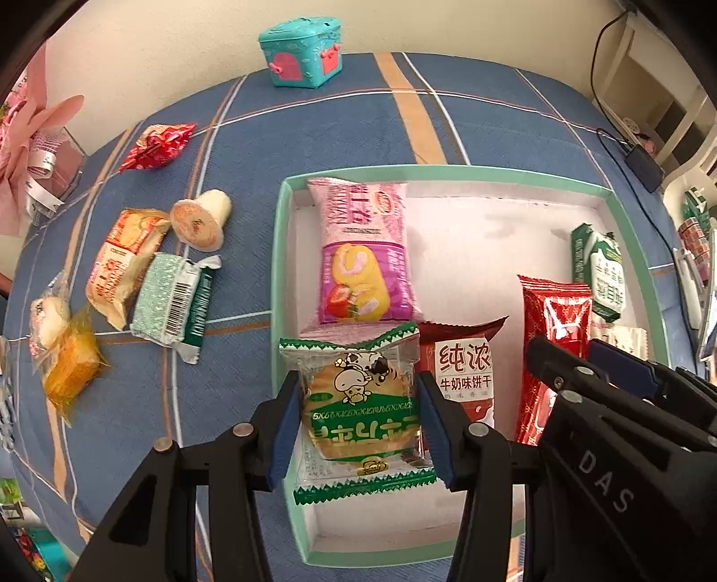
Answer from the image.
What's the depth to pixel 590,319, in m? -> Approximately 0.112 meters.
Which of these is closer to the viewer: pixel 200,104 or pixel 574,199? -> Pixel 574,199.
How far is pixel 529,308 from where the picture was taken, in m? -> Approximately 0.118 meters.
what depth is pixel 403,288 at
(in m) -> Approximately 0.130 meters.
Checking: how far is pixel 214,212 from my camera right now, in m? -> Approximately 0.160 meters.
